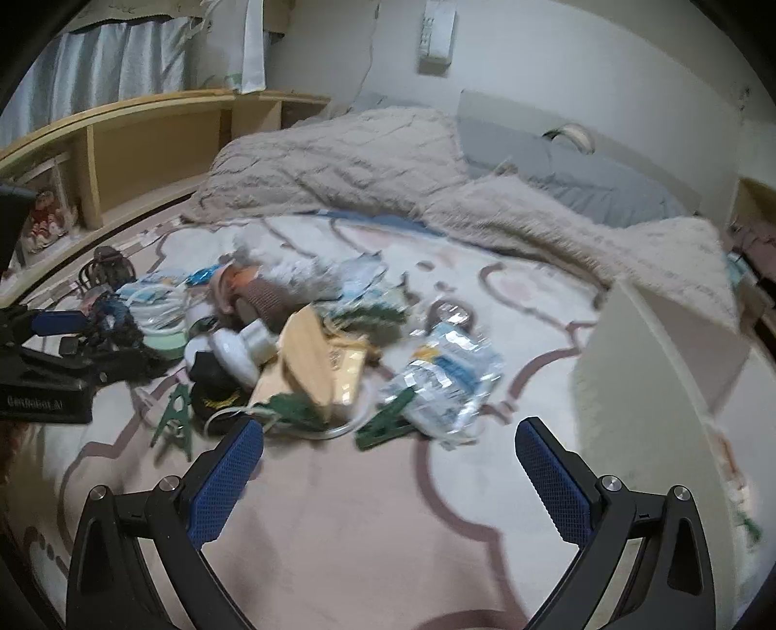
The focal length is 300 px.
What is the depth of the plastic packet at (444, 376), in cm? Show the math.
Real span ≈ 6.6 cm
Opposite edges: (414, 352), (480, 406)
Apparent span = √((480 - 414)² + (406 - 352)²) = 85 px
Distance from the camera = focal length · real span / apparent span = 300 · 6.6 / 85 = 23.3 cm
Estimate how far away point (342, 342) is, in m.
0.225
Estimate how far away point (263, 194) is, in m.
0.490
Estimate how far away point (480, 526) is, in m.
0.147
